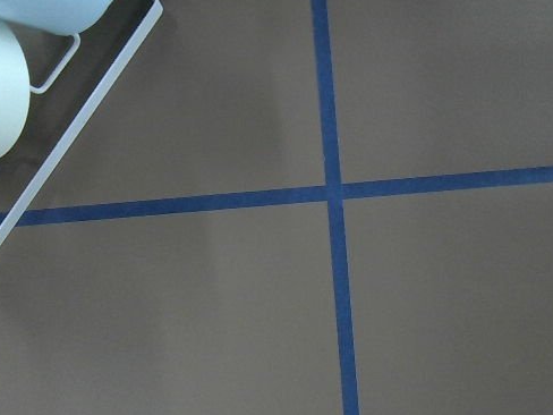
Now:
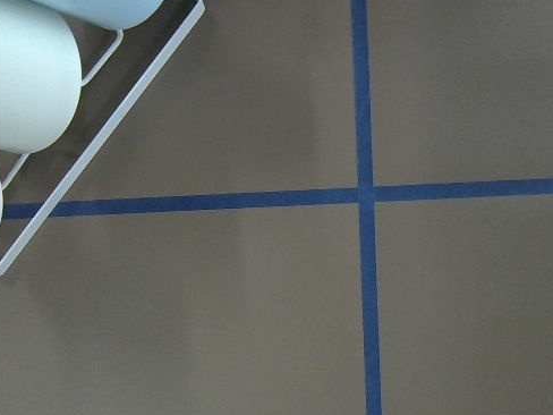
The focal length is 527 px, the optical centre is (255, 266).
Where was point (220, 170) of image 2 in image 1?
[186, 173]
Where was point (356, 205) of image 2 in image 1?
[324, 203]
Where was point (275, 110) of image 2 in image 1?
[239, 109]
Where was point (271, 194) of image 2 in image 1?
[238, 195]
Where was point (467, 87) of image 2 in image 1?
[432, 79]
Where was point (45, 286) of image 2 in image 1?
[15, 296]
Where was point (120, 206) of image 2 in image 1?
[87, 213]
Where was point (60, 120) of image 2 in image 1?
[11, 128]
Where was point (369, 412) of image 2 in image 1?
[346, 411]
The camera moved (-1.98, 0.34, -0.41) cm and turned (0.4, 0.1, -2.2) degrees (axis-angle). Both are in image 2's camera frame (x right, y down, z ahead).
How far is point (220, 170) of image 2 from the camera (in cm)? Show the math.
In image 1: (186, 173)
Lens distortion: small
With the camera's turn undone = (186, 173) rotated by (-0.4, -0.1, 2.2) degrees = (189, 174)
Disparity in x = 189 − 220 = -31 px
Pixels from centre = 189 − 255 = -66 px
Depth = (focal length × move right − pixels from centre × move ahead) / disparity = (527 × (-1.98) − (-66) × (-0.41)) / (-31) = (-1043.46 − 27.06) / (-31) = -1070.52 / (-31) = 34.5 cm
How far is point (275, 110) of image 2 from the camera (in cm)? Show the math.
In image 1: (239, 109)
Lens distortion: small
With the camera's turn undone = (239, 109) rotated by (-0.4, -0.1, 2.2) degrees = (244, 112)
Disparity in x = 244 − 275 = -31 px
Pixels from centre = 244 − 255 = -11 px
Depth = (focal length × move right − pixels from centre × move ahead) / disparity = (527 × (-1.98) − (-11) × (-0.41)) / (-31) = (-1043.46 − 4.51) / (-31) = -1047.97 / (-31) = 33.8 cm
